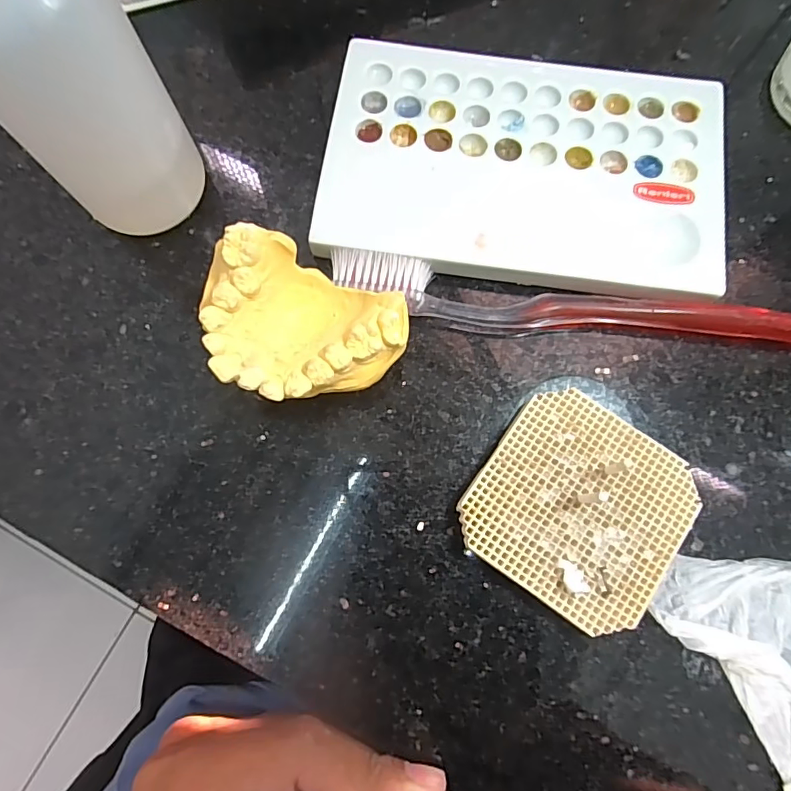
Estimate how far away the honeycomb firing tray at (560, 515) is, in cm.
17.1
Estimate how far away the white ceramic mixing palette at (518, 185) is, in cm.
19.9
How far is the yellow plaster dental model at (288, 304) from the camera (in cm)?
16.9
